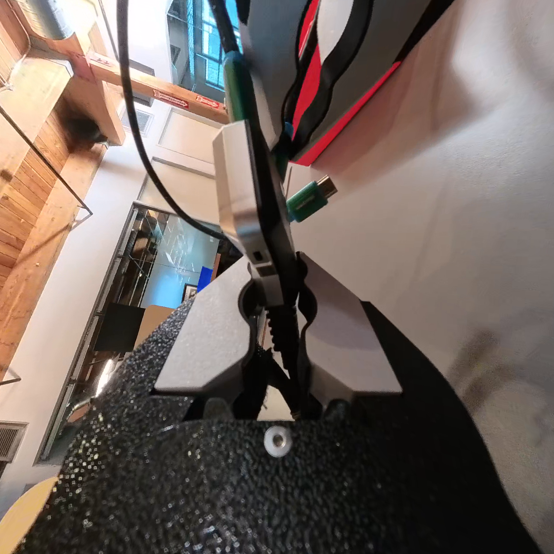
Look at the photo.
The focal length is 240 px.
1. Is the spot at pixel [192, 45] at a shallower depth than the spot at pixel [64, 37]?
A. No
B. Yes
A
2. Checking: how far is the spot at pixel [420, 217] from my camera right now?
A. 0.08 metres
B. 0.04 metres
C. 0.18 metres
C
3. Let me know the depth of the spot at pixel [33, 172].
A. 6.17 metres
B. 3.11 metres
B
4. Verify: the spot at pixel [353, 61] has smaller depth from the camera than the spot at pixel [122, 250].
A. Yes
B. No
A
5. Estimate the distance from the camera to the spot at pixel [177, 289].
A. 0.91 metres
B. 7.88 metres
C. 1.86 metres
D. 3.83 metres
D
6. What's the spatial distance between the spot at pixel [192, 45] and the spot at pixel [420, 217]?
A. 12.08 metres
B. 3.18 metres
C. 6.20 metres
C
